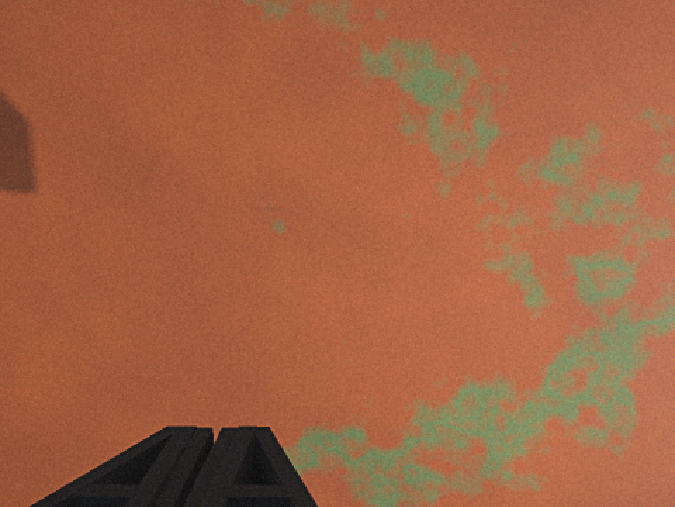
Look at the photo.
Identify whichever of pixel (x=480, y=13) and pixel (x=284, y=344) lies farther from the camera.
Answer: pixel (x=284, y=344)
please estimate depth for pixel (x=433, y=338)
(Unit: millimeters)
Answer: 166 mm
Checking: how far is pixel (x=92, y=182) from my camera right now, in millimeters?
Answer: 164 mm
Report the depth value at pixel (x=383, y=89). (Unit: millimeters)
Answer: 152 mm
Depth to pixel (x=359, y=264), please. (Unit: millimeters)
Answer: 163 mm
